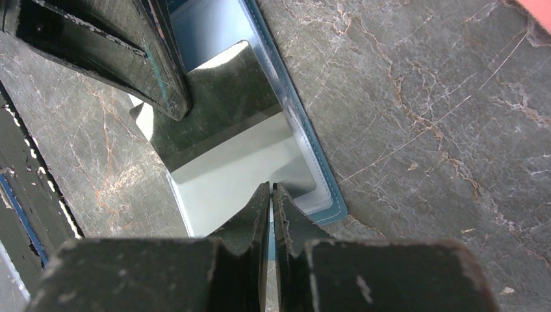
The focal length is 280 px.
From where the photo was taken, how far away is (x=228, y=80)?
152 millimetres

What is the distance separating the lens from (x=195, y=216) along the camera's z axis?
0.575 ft

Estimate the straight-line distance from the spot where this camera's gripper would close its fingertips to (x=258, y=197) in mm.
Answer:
32

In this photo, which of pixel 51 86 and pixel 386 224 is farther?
pixel 51 86

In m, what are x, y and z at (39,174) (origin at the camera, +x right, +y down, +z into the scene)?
(-0.214, 0.016, 0.254)

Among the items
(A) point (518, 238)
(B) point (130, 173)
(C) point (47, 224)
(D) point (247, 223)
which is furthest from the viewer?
(C) point (47, 224)

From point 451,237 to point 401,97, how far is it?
0.239ft

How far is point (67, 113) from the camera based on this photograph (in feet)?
0.742

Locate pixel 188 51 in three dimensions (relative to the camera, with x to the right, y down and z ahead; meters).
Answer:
(-0.051, -0.063, 0.167)

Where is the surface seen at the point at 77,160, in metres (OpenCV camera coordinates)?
(-0.163, 0.003, 0.231)

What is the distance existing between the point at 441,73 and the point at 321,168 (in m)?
0.072

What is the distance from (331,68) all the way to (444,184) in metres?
0.080

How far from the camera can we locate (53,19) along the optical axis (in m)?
0.129

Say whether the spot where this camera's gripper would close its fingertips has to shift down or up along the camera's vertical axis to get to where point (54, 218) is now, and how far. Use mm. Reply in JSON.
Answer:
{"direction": "down", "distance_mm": 40}

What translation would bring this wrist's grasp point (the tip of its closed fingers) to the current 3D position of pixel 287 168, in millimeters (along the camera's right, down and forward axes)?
(9, -10, 5)

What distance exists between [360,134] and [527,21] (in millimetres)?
79

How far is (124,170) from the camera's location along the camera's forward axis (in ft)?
0.698

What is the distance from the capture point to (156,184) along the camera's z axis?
203mm

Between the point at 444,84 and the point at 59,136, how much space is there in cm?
28.1

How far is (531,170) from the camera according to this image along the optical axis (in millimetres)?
121

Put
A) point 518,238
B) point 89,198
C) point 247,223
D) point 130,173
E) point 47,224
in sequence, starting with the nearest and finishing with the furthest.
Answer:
1. point 247,223
2. point 518,238
3. point 130,173
4. point 89,198
5. point 47,224

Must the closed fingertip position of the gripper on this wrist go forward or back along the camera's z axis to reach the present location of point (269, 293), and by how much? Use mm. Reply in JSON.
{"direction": "back", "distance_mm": 55}

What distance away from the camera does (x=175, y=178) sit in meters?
0.176

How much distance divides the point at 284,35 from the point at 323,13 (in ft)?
0.073

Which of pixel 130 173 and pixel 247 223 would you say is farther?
pixel 130 173

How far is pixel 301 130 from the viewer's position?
15.2 centimetres

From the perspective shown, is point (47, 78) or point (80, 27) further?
point (47, 78)
